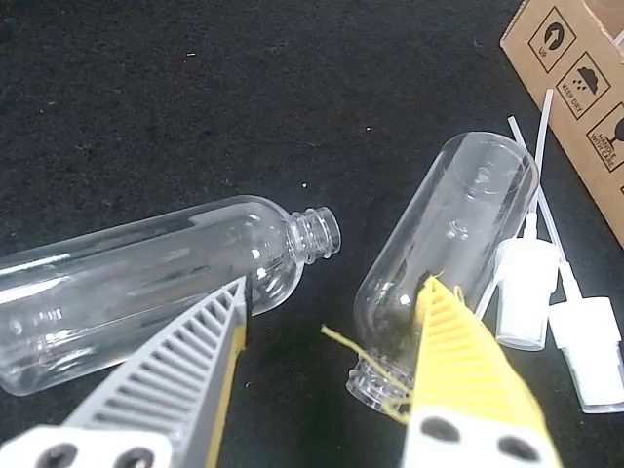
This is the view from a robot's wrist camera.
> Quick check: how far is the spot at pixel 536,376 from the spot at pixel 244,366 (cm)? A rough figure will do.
11 cm.
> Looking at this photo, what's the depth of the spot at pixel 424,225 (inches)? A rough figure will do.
6 in.
